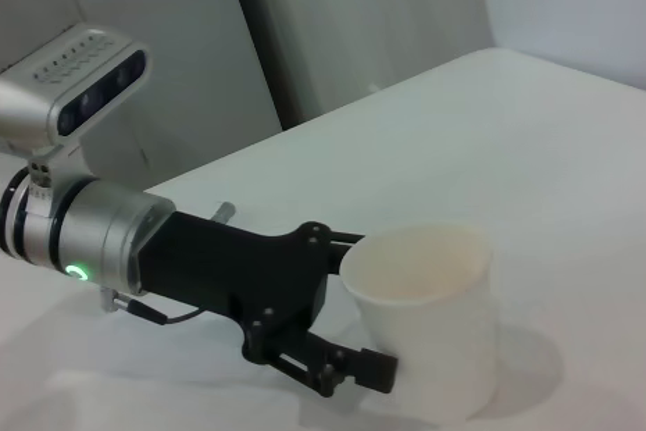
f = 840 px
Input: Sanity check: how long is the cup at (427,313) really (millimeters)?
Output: 97mm.
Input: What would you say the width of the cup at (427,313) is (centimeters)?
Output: 6.5cm.
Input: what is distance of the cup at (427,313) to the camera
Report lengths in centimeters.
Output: 38.3cm.
